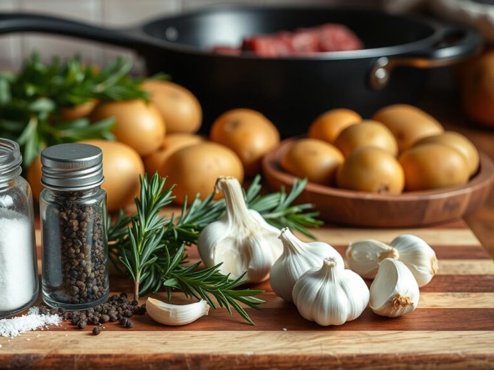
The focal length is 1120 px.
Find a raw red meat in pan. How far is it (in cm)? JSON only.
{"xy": [298, 42], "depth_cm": 97.1}
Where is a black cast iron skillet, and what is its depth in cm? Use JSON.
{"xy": [273, 77], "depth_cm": 88.3}
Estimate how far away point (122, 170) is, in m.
0.789
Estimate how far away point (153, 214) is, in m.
0.707
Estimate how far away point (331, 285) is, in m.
0.656
